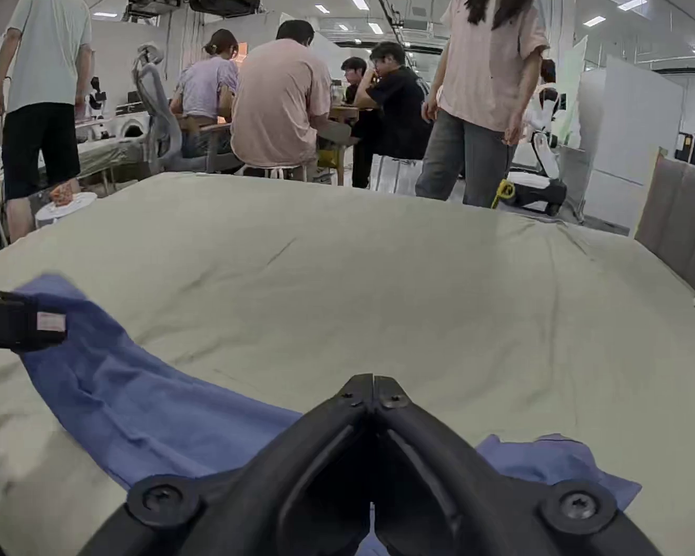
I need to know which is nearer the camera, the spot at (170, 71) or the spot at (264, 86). The spot at (264, 86)
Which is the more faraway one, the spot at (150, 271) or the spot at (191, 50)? The spot at (191, 50)
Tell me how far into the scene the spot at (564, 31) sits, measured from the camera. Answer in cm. Approx. 309 centimetres
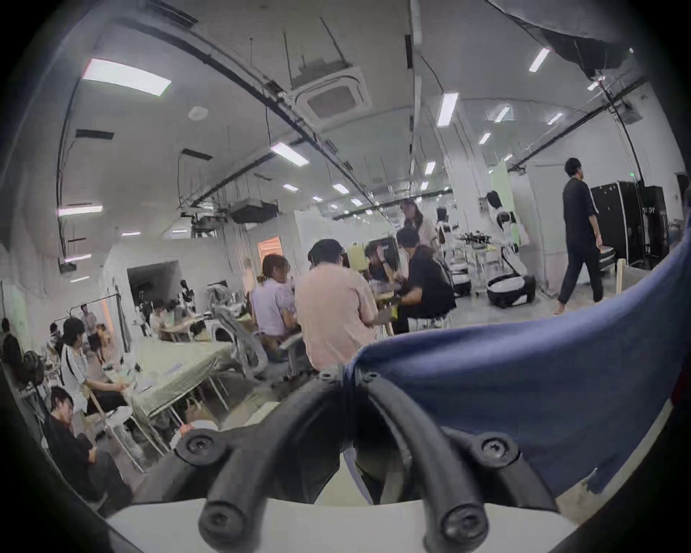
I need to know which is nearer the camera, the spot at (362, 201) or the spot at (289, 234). The spot at (289, 234)
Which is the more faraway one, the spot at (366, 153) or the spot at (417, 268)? The spot at (366, 153)
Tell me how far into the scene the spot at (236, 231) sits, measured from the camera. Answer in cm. Approx. 664 centimetres
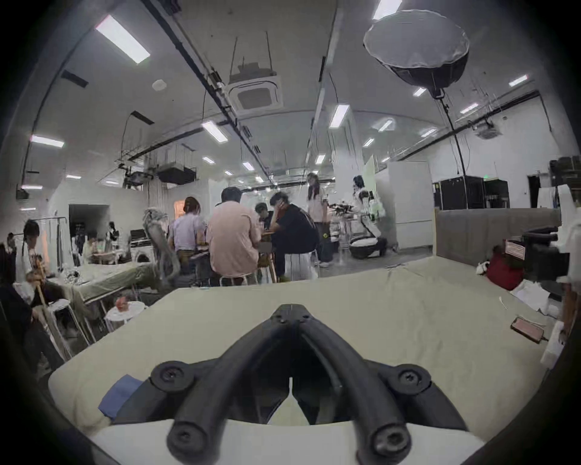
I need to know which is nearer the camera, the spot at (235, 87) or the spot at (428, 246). The spot at (235, 87)
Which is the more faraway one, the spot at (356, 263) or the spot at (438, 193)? The spot at (438, 193)
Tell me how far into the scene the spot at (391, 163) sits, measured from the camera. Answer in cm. Approx. 281 centimetres
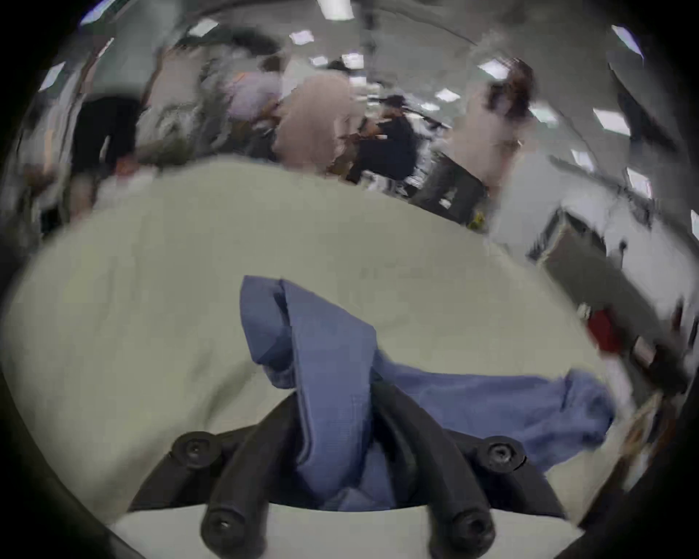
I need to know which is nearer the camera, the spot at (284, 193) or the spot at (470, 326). The spot at (470, 326)
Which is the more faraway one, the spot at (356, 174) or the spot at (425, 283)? The spot at (356, 174)
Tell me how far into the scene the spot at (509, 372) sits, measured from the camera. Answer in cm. Approx. 25 centimetres
